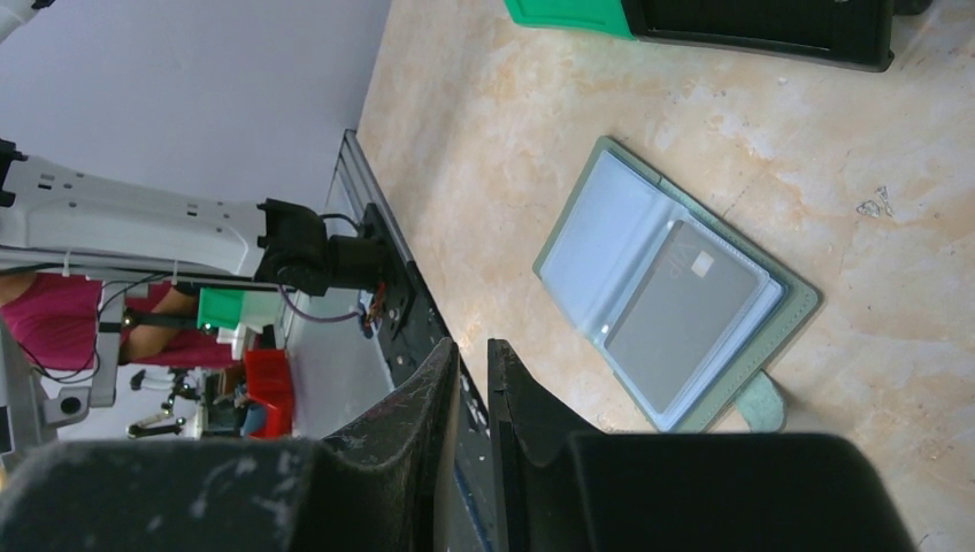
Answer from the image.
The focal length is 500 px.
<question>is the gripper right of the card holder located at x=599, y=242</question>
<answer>nope</answer>
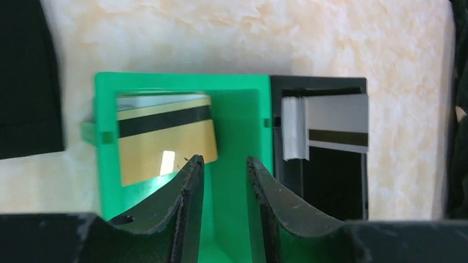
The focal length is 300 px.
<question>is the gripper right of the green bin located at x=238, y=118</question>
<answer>nope</answer>
